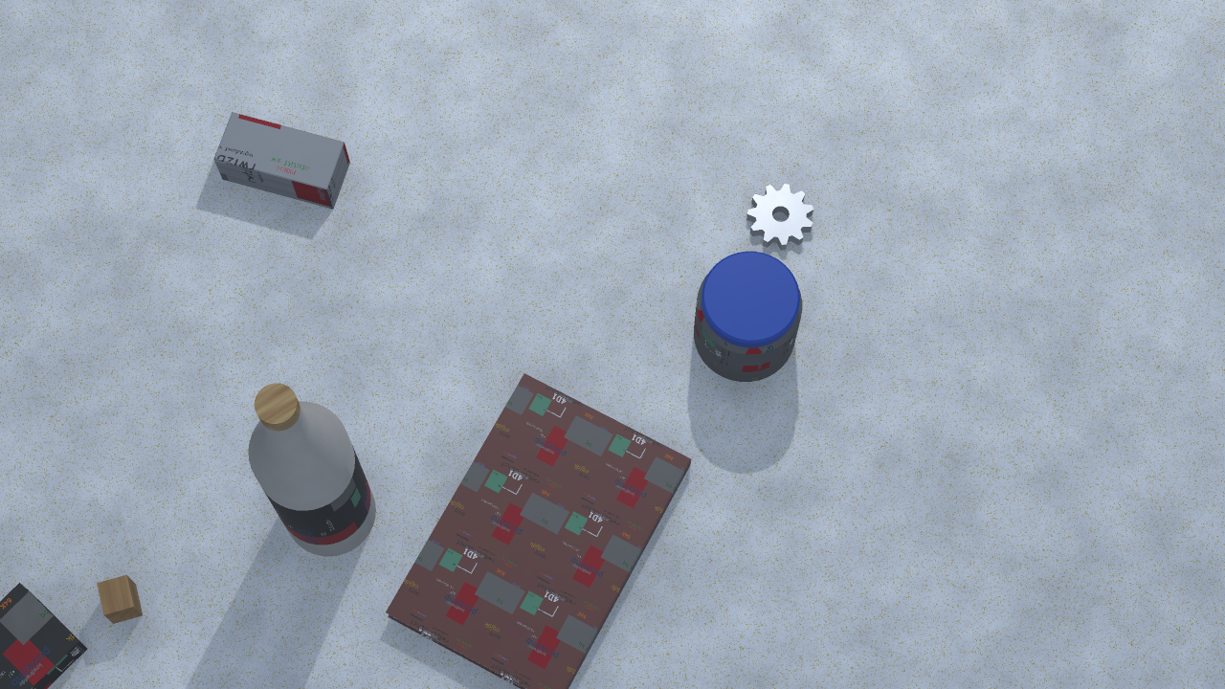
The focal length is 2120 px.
By how much does the camera's distance to pixel (226,154) exceed its distance to the bottle at (310,473)?
[1] 0.15 meters
[2] 0.09 meters
[3] 0.05 meters
[4] 0.26 meters
=> [4]
How far from the camera would you say the block at (120,599) is?
[1] 1.71 meters
[2] 0.80 meters
[3] 0.37 meters
[4] 3.65 meters
=> [1]
Measure the straight-line distance from the block at (120,599) to the bottle at (310,473).
[1] 0.15 meters
[2] 0.25 meters
=> [2]
how far away is the gear at (777,228) from the box at (282,160)
[1] 0.90 meters
[2] 3.89 meters
[3] 1.87 meters
[4] 0.43 meters
=> [4]
What's the z-distance of pixel (294,181) from the camera?
[1] 0.84 meters
[2] 1.82 meters
[3] 0.18 meters
[4] 0.38 meters
=> [2]
